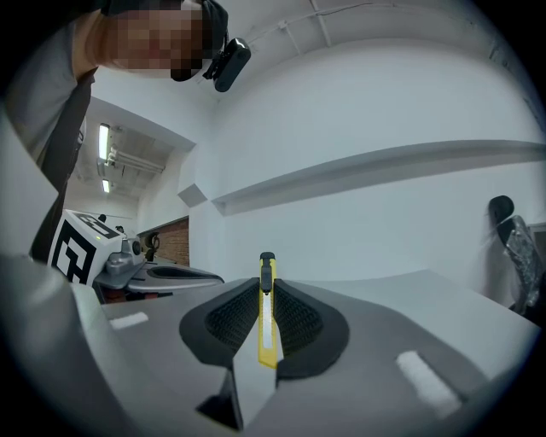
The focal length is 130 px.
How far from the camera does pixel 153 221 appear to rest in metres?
2.442

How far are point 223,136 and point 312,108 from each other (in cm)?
98.8

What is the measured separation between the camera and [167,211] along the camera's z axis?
6.464ft

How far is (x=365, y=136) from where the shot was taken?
0.582 m

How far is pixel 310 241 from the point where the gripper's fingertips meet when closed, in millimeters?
773

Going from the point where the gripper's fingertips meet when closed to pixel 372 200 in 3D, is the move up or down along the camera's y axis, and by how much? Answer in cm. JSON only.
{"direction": "up", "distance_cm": 13.9}

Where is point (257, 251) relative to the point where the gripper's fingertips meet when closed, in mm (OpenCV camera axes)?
(-121, 249, 917)

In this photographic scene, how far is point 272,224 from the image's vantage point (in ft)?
3.231

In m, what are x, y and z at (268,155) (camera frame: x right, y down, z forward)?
(-0.034, -0.436, 0.908)

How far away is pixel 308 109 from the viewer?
2.590ft

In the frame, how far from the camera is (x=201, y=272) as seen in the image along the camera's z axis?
0.464 ft

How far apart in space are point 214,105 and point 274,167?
66.38 inches

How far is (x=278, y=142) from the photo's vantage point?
878 mm

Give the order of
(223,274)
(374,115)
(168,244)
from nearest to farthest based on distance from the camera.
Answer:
(374,115)
(223,274)
(168,244)

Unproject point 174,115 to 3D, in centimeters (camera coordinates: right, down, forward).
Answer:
(-106.4, -106.9, 98.0)

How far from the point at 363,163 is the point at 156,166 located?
392.3 centimetres

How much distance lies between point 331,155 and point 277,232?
0.632 metres

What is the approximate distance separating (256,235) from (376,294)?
0.882 m

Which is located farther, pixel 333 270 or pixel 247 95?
pixel 247 95

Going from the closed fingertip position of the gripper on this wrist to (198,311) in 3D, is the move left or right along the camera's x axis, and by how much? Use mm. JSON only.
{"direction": "left", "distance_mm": 31}

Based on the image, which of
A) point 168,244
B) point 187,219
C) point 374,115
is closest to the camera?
point 374,115

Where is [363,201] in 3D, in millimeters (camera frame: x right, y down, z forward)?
(547, -81, 689)

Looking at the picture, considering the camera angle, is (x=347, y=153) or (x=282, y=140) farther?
(x=282, y=140)

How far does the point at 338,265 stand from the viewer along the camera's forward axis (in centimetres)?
71.4

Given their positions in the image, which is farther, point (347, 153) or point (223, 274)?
point (223, 274)

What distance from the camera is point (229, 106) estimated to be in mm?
1358

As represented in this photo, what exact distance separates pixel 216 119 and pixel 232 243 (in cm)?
164.1
